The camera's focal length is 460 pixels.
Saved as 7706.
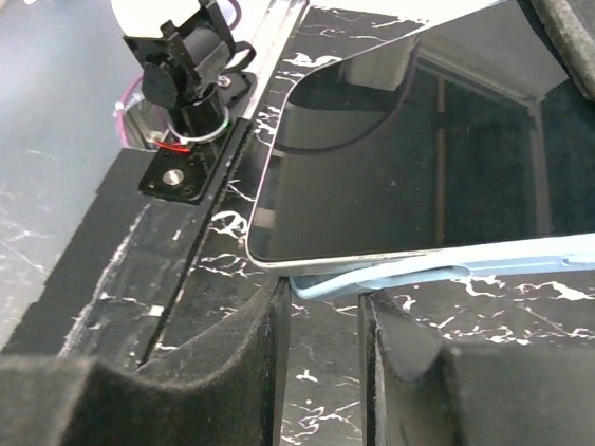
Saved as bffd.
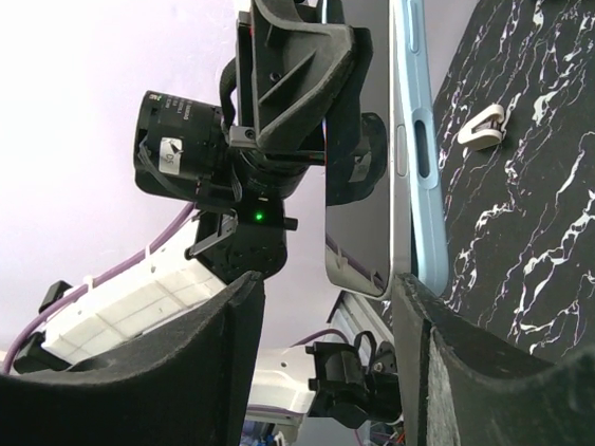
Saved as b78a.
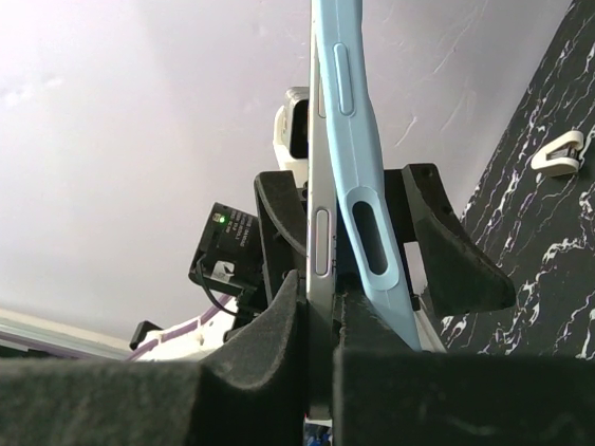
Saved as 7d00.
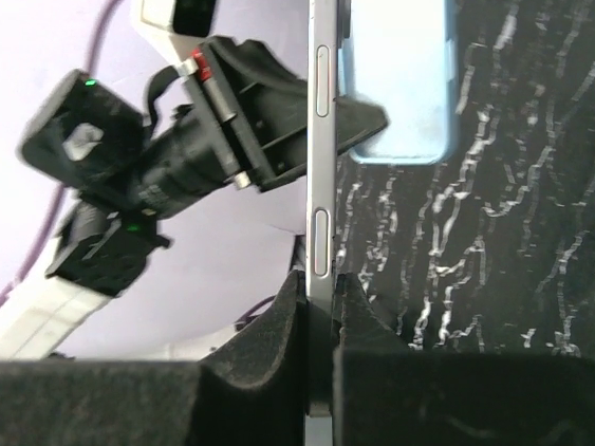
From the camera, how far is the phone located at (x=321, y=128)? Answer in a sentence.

Its depth is about 0.116 m.

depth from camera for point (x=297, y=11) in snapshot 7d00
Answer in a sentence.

I'd say 0.701 m.

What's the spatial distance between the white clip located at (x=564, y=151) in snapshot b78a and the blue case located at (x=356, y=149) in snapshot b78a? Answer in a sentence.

My estimate is 0.513 m.

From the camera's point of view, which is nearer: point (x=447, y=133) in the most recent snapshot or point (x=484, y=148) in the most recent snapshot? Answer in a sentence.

Point (x=447, y=133) in the most recent snapshot is closer to the camera.

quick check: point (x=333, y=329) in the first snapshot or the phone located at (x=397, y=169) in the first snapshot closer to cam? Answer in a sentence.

That's the phone located at (x=397, y=169) in the first snapshot.

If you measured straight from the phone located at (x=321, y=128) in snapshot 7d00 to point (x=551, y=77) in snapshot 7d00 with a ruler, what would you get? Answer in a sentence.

That's roughly 0.276 m.

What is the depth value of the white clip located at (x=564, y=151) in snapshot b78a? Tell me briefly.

Estimated at 0.522 m.

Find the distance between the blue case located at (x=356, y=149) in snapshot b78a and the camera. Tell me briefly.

0.117 m, roughly.

